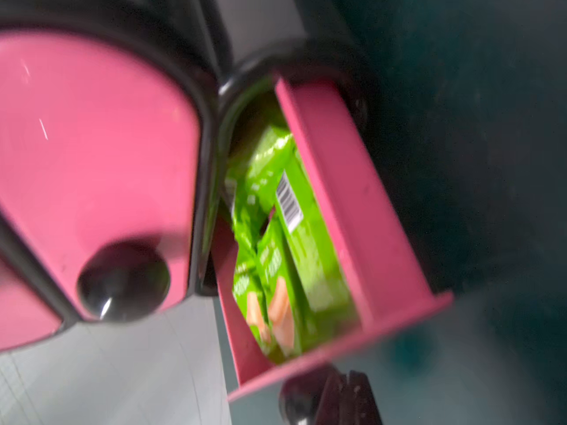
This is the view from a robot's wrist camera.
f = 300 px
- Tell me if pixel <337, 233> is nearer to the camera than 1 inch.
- no
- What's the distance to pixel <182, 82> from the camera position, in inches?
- About 3.4 inches.
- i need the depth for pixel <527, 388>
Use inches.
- Somewhere near 2.9 inches.
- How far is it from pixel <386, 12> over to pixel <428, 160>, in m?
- Estimated: 0.061 metres.
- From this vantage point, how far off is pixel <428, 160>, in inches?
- Somewhere near 4.0 inches.
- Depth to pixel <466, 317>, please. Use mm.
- 91 millimetres, roughly.
